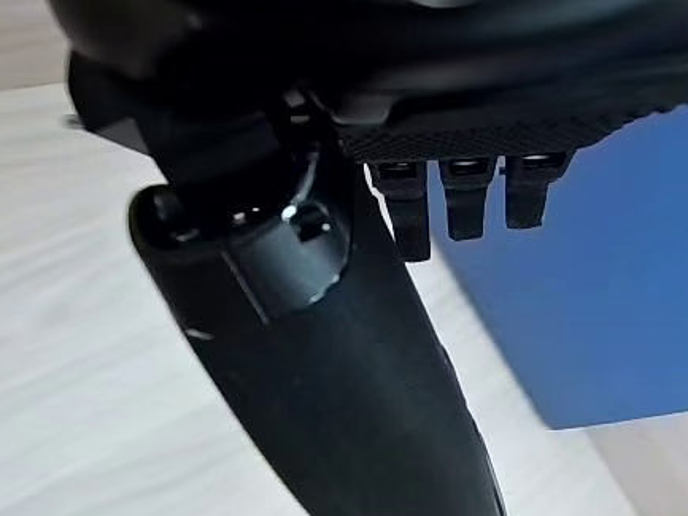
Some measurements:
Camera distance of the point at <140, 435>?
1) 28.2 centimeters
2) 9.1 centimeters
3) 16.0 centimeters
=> 1
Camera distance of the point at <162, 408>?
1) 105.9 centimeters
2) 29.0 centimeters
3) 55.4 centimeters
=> 2
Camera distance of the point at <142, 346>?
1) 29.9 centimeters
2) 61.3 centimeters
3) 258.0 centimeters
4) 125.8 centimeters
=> 1
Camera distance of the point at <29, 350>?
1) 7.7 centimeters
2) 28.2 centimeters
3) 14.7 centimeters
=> 2
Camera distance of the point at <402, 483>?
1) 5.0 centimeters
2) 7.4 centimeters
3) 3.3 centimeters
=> 2
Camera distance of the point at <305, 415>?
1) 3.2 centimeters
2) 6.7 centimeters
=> 2
